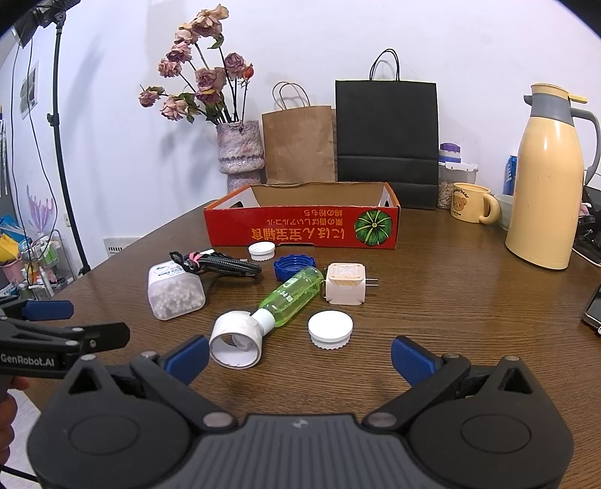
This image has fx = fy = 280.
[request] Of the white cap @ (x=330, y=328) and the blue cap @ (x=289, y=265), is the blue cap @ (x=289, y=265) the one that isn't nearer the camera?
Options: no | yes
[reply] yes
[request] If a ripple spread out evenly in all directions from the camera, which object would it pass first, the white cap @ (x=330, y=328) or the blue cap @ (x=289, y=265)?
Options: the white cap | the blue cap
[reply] the white cap
